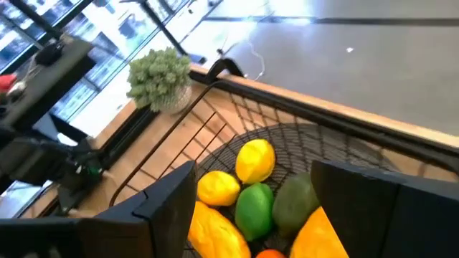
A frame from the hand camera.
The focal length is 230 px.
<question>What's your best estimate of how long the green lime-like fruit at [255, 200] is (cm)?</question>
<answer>~6.7 centimetres</answer>
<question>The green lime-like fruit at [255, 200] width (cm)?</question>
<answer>~4.4 centimetres</answer>
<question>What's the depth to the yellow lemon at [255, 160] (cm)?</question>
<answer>~32.1 centimetres</answer>
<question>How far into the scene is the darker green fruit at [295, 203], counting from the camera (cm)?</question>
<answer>~26.2 centimetres</answer>
